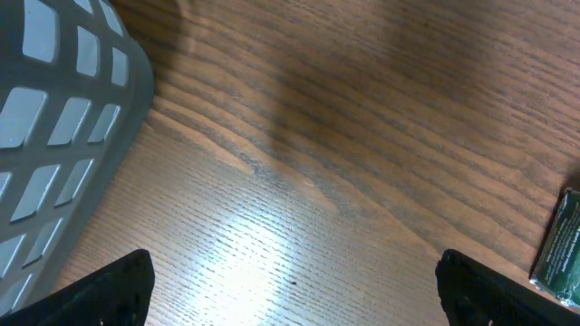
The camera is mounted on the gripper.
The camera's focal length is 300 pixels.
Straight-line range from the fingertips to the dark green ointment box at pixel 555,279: 17.6 cm.
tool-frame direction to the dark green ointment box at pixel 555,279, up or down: Down.
